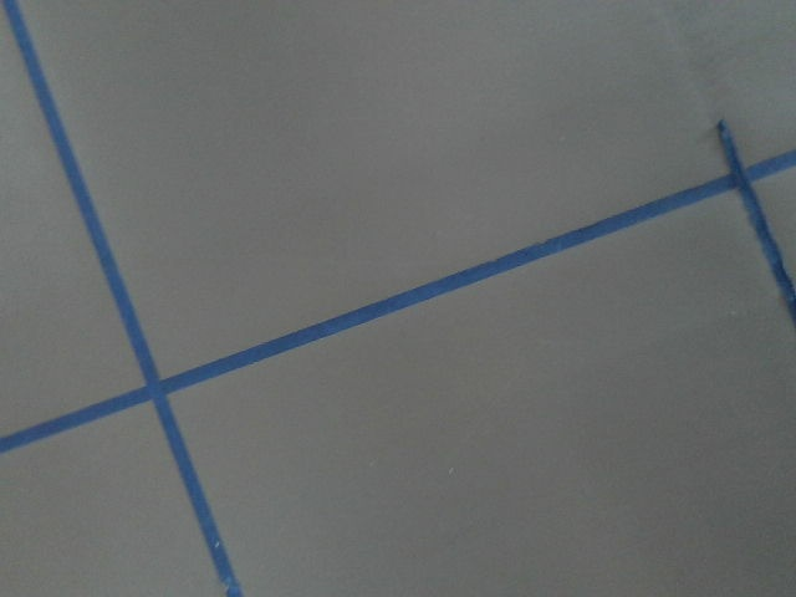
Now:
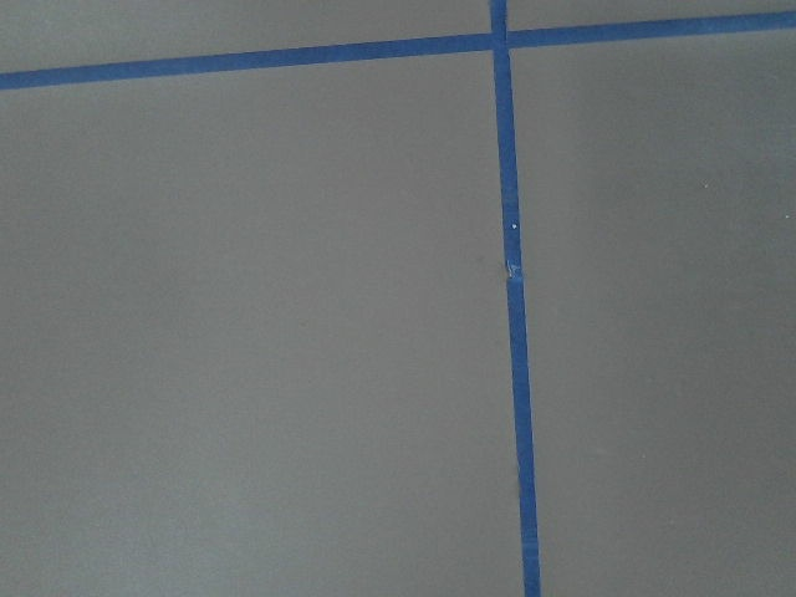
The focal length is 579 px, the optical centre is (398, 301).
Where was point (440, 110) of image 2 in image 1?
[122, 460]
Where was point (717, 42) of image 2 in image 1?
[341, 337]
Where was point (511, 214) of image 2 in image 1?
[210, 534]
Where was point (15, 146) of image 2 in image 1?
out of view
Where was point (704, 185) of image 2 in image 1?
[369, 462]
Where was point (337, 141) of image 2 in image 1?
[41, 511]
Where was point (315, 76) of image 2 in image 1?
[7, 461]
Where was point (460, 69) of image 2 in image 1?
[129, 420]
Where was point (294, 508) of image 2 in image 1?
out of view
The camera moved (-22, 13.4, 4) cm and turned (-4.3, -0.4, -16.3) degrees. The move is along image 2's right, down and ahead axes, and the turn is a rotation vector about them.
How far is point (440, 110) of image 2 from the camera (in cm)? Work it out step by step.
In image 1: (122, 460)
Lens distortion: small
Corrected for the turn = (122, 460) rotated by (4.3, 0.4, 16.3) degrees = (103, 333)
Shift in x = 103 - 440 = -337 px
Pixels from centre = 103 - 398 = -295 px
Depth = (focal length · move right - pixels from centre · move ahead) / shift = (579 · (-22) - (-295) · 4) / (-337) = (-12738 - (-1180)) / (-337) = -11558 / (-337) = 34.3 cm
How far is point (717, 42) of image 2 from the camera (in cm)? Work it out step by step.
In image 1: (341, 337)
Lens distortion: small
Corrected for the turn = (341, 337) rotated by (4.3, 0.4, 16.3) degrees = (343, 277)
Shift in x = 343 - 717 = -374 px
Pixels from centre = 343 - 398 = -55 px
Depth = (focal length · move right - pixels from centre · move ahead) / shift = (579 · (-22) - (-55) · 4) / (-374) = (-12738 - (-220)) / (-374) = -12518 / (-374) = 33.5 cm
